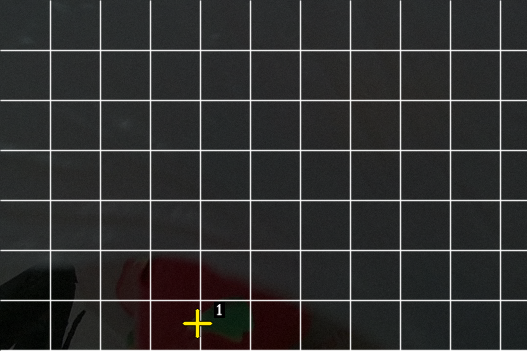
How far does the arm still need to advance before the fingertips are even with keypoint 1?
Along the tool axis, keypoint 1 sits beyond the tool tip by 4.2 cm.

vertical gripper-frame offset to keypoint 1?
In the wrist camera image, the vertical offset of keypoint 1 from the gripper's pointing line is 7.4 cm down.

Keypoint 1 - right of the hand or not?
no

